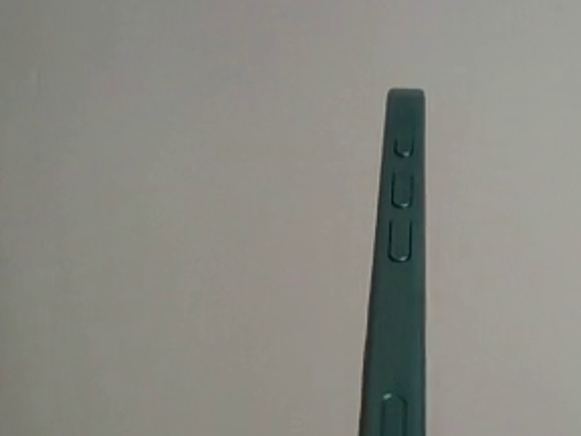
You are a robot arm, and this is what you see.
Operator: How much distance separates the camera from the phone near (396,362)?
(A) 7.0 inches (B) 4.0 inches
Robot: B
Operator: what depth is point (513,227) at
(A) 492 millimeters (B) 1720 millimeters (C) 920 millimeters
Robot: A
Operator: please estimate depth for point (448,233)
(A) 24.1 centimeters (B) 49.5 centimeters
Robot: B
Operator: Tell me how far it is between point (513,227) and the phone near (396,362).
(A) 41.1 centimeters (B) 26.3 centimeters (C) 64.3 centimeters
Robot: A
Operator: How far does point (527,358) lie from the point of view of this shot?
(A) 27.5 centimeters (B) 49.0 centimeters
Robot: B
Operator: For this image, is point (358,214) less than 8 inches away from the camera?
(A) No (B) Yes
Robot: A
